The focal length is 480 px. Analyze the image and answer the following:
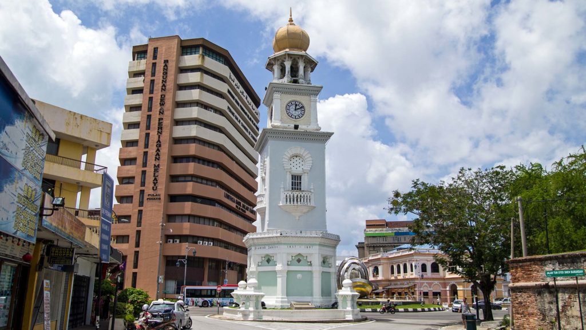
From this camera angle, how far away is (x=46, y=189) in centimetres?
2075

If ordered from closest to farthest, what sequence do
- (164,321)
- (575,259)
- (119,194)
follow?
(575,259)
(164,321)
(119,194)

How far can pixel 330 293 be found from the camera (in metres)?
35.5

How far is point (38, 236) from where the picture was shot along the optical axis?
51.0 feet

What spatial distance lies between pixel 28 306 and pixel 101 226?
3157mm

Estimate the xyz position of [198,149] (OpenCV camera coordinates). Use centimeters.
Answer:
(-1389, -224, 7019)

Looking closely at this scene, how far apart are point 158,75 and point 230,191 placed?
70.0 feet

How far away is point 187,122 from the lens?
7169 centimetres

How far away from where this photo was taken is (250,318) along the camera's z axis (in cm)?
3070

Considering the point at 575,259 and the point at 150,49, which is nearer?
the point at 575,259

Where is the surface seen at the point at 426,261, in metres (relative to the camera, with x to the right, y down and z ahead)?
(21.90, 15.81, 78.00)

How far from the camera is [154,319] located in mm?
21391

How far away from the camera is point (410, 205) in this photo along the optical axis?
3284cm

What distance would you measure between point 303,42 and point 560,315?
101 feet

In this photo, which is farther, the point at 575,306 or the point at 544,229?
the point at 544,229

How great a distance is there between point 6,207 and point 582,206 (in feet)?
78.6

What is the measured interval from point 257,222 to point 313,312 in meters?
11.6

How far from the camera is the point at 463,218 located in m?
30.7

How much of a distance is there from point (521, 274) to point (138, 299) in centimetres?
2125

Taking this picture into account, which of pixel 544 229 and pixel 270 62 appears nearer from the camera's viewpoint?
pixel 544 229

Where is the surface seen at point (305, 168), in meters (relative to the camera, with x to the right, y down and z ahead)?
(1.04, 0.26, 38.59)

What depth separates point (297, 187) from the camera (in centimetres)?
3844

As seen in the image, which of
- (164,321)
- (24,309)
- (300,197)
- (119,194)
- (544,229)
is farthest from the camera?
(119,194)
